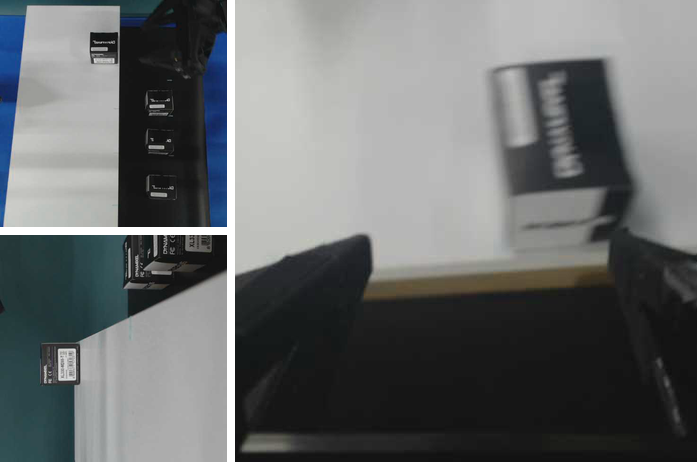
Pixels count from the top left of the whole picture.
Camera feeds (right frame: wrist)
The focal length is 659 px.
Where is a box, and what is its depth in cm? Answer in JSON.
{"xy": [564, 147], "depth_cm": 24.9}
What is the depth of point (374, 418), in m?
0.366
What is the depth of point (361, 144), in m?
0.318
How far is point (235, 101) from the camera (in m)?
0.329
